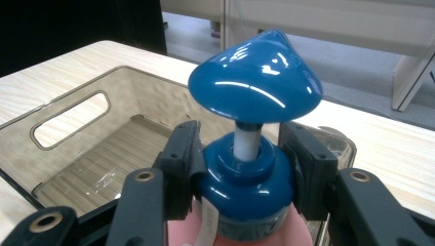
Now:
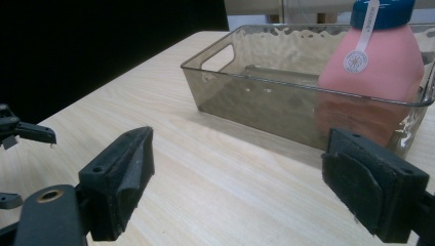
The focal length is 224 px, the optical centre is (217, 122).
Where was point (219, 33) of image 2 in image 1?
[125, 48]
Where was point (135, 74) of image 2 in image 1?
out of view
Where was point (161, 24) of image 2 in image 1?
[78, 11]
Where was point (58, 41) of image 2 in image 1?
out of view
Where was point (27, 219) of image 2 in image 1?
on the gripper
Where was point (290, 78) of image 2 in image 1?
hidden
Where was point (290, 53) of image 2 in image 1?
[183, 115]
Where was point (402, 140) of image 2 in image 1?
out of view
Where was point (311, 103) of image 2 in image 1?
out of view
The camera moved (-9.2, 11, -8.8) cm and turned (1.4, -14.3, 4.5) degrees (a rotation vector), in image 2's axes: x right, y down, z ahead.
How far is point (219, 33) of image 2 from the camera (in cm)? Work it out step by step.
In image 1: (125, 48)
Lens distortion: small
Without the rotation = (125, 48) rotated by (-1.4, 14.3, -4.5) degrees = (181, 64)
Disparity in x = 181 - 219 = -38 px
Pixels from centre = 181 - 217 = -36 px
Depth = (focal length · move right - pixels from centre · move ahead) / disparity = (224 · (-9.2) - (-36) · (-8.8)) / (-38) = (-2060.8 - 316.8) / (-38) = -2377.6 / (-38) = 62.6 cm
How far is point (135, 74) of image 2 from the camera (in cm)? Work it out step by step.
In image 1: out of view, so can't triangulate
Estimated depth ≈ 53.8 cm
